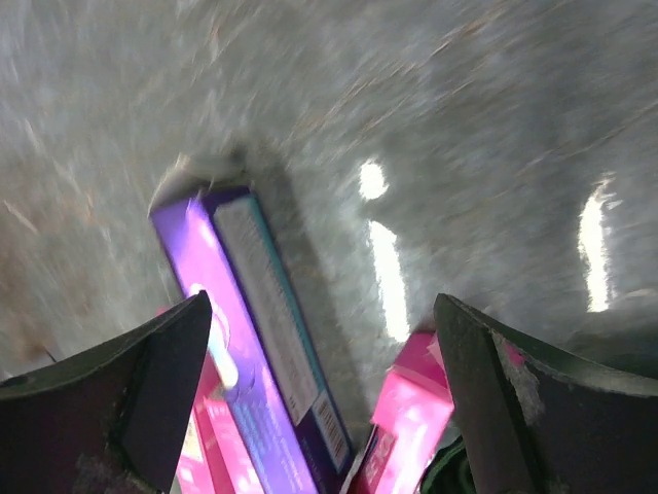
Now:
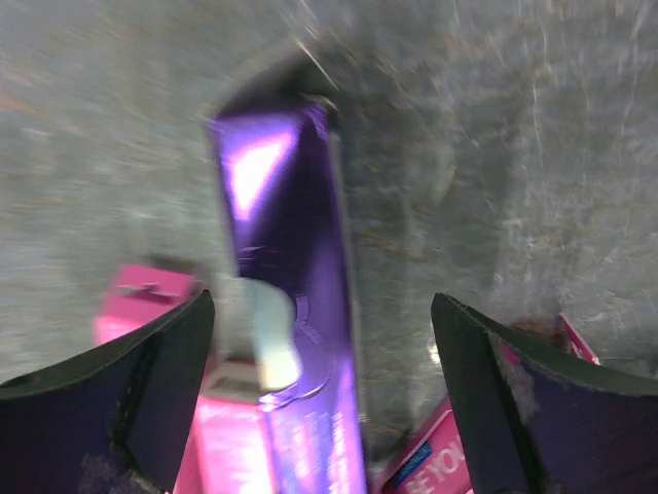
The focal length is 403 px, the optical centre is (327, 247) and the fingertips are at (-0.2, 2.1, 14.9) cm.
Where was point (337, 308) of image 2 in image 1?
[248, 326]
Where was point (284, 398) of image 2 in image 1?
[234, 393]
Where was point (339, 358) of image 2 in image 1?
[257, 362]
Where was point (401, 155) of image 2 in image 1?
[301, 206]
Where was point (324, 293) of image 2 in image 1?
[238, 316]
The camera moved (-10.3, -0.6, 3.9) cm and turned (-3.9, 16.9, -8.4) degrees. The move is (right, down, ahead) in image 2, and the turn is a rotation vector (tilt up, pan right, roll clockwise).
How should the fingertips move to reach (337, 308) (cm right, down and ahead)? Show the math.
Match in image 1: (248, 326)
Lens distortion: small
Corrected for the turn = (248, 326) rotated by (3.9, -16.9, 8.4) degrees = (104, 282)
Shift in x = 104 - 337 = -233 px
Pixels from centre = 104 - 327 = -223 px
Depth = (focal length × move right - pixels from centre × move ahead) / shift = (403 × (-10.3) - (-223) × 3.9) / (-233) = (-4150.9 - (-869.7)) / (-233) = -3281.2 / (-233) = 14.1 cm
Right of the camera = (x - centre x) × depth / focal length = (337 - 327) × 14.1 / 403 = 0.3 cm
Down from the camera = (y - centre y) × depth / focal length = (308 - 247) × 14.1 / 403 = 2.1 cm
From the fingertips = (right, down, depth) - fingertips = (0.3, 2.1, 14.1) - (-0.2, 2.1, 14.9) = (0.5, 0.0, -0.8) cm
Would the fingertips close on that exact spot? yes
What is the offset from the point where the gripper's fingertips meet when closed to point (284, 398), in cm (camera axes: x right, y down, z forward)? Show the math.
Match in image 1: (234, 393)
Lens distortion: small
Corrected for the turn = (234, 393) rotated by (3.9, -16.9, 8.4) degrees = (78, 353)
Shift in x = 78 - 284 = -206 px
Pixels from centre = 78 - 327 = -249 px
Depth = (focal length × move right - pixels from centre × move ahead) / shift = (403 × (-10.3) - (-249) × 3.9) / (-206) = (-4150.9 - (-971.1)) / (-206) = -3179.8 / (-206) = 15.4 cm
Right of the camera = (x - centre x) × depth / focal length = (284 - 327) × 15.4 / 403 = -1.6 cm
Down from the camera = (y - centre y) × depth / focal length = (398 - 247) × 15.4 / 403 = 5.8 cm
From the fingertips = (right, down, depth) - fingertips = (-1.6, 5.8, 15.4) - (-0.2, 2.1, 14.9) = (-1.4, 3.7, 0.5) cm
Would the fingertips close on that exact spot? no
